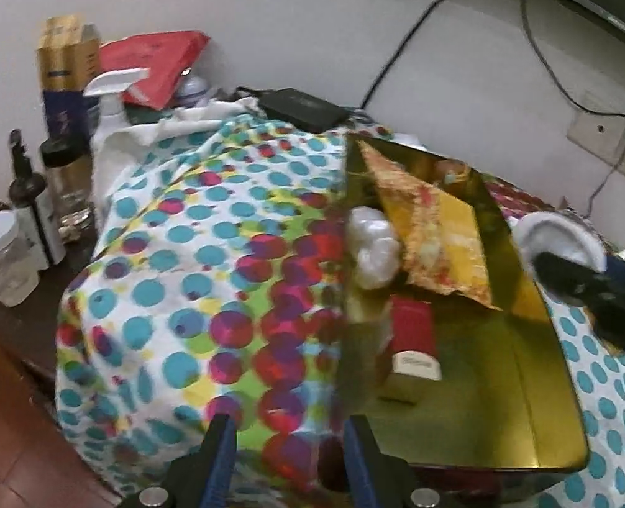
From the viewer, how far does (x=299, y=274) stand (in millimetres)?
290

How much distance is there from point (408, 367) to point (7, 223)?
1.491ft

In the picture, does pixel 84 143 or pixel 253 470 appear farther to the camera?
pixel 84 143

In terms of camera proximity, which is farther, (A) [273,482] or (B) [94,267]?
(B) [94,267]

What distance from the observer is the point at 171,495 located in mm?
66

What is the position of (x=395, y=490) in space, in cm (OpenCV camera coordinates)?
(2.0, 5.3, 7.3)

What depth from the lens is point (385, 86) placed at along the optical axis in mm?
541

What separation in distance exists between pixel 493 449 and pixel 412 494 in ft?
0.57

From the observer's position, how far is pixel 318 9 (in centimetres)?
49.7

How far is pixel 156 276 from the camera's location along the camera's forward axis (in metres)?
0.26

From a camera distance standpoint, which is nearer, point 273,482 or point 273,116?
point 273,482

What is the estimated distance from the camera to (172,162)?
0.40 m

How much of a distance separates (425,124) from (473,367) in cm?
42.1

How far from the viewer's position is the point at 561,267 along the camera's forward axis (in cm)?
17.4

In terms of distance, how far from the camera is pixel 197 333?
0.23 meters

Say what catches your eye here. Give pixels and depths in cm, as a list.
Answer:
- dotted cloth [169, 290]: 25.4 cm
- red box [412, 341]: 21.4 cm
- patterned packet [443, 240]: 28.0 cm
- gold tray [511, 426]: 21.4 cm

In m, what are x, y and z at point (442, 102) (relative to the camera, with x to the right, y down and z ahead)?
(0.195, -0.236, 0.524)

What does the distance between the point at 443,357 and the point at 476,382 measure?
31 millimetres
